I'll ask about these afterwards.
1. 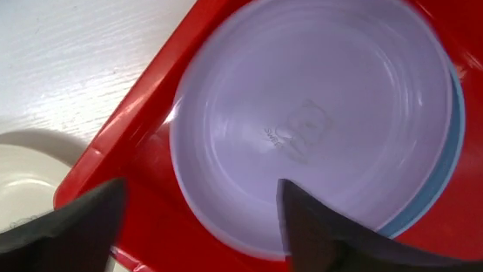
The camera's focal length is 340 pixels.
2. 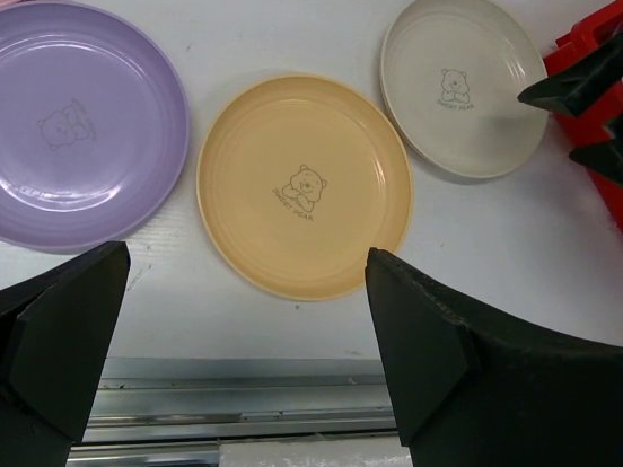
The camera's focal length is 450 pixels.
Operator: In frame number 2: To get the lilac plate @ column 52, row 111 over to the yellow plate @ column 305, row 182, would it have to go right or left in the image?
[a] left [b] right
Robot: [b]
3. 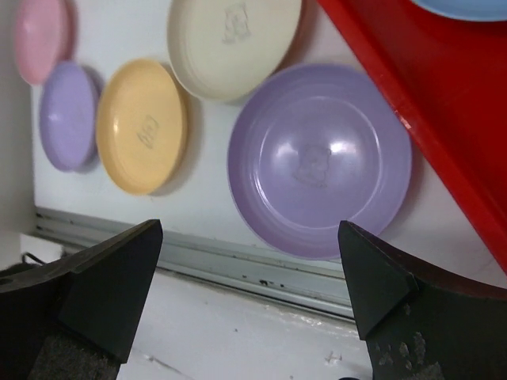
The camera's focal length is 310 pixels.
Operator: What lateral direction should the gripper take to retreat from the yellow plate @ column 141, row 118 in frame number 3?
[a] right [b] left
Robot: [a]
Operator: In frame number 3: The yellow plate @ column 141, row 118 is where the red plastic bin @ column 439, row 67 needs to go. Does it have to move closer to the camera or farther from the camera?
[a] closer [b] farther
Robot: [b]
